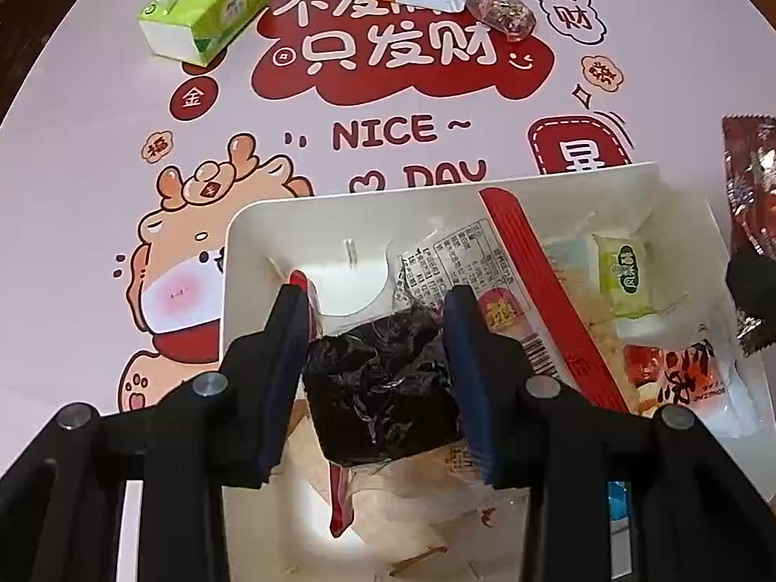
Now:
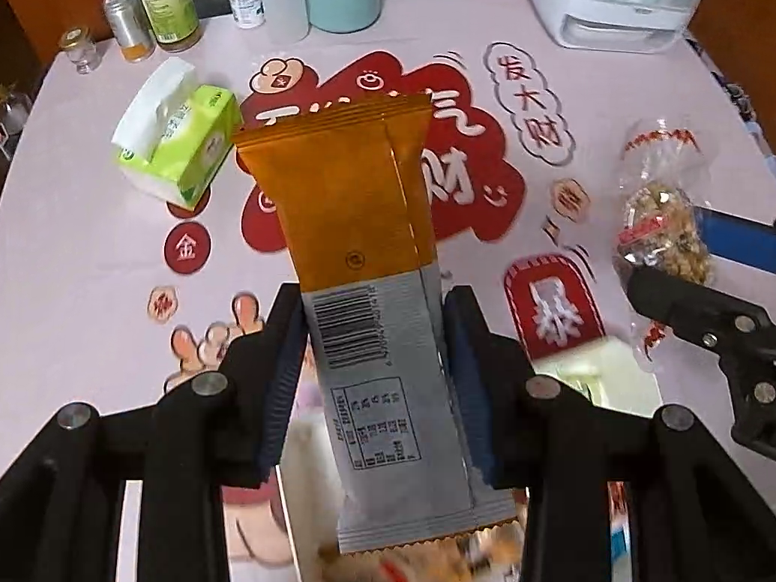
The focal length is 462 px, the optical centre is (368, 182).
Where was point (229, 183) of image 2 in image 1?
[246, 45]
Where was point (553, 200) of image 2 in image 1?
[584, 71]
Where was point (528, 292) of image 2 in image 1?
[557, 149]
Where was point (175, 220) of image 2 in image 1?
[187, 76]
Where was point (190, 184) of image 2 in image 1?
[206, 33]
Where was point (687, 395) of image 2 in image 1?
hidden
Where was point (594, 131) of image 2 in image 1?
[627, 26]
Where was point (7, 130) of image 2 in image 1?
hidden
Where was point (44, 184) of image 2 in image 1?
[69, 61]
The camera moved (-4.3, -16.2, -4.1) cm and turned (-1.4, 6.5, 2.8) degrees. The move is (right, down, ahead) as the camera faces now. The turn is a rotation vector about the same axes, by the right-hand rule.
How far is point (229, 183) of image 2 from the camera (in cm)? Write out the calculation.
In image 1: (246, 45)
Lens distortion: too large to triangulate
Depth by eye ≈ 51.9 cm
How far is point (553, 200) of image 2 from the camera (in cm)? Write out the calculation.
In image 1: (584, 71)
Lens distortion: too large to triangulate
Depth by eye ≈ 50.9 cm
